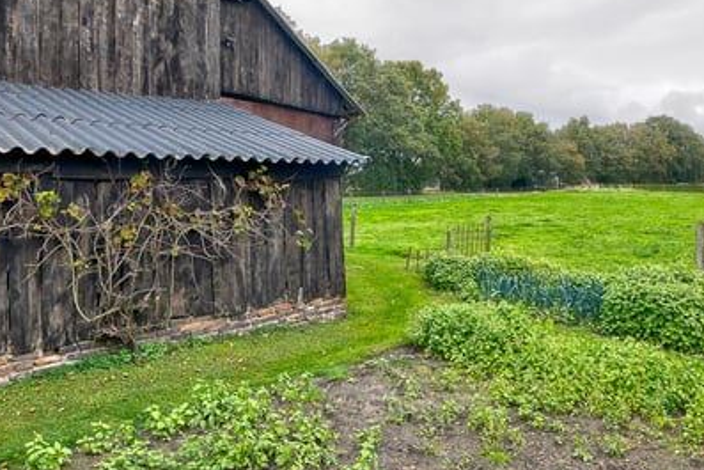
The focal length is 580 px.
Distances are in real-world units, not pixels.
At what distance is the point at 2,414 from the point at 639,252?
16.4 metres

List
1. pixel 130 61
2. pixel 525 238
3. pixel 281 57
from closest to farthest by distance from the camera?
pixel 130 61 → pixel 281 57 → pixel 525 238

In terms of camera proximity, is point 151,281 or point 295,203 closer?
point 151,281

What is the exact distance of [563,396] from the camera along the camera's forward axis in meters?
6.29

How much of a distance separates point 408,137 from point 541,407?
42.1 metres

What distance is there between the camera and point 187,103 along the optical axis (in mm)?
9716

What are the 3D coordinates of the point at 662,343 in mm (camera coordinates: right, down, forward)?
(4316, 1461, 8496)

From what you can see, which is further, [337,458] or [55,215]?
[55,215]

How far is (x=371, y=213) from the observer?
32.6 metres

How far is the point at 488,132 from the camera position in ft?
233

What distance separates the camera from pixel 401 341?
865 cm

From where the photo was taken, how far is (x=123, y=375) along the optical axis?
7073 mm

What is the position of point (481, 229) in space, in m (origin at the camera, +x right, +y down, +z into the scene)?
(3.45, -0.21, 15.84)

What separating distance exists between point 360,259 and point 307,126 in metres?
5.26

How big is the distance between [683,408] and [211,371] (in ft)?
16.8

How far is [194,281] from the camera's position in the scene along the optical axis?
8.47 m

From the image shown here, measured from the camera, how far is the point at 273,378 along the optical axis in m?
6.96

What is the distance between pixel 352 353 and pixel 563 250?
11939 mm

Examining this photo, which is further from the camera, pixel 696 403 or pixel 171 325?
pixel 171 325

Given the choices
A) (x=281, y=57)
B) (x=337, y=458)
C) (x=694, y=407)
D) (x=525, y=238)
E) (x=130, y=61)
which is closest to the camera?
(x=337, y=458)

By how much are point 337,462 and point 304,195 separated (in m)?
5.32

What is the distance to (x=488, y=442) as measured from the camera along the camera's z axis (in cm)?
534

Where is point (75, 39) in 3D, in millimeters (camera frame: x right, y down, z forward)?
(-4184, -2957, 8408)
